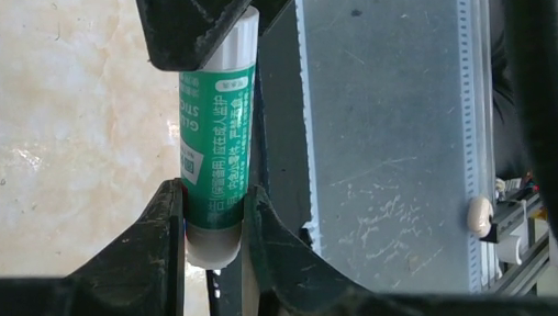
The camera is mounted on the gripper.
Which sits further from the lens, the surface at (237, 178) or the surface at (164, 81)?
The surface at (164, 81).
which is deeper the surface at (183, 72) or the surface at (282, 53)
The surface at (282, 53).
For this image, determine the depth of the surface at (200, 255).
Around 0.138 m.
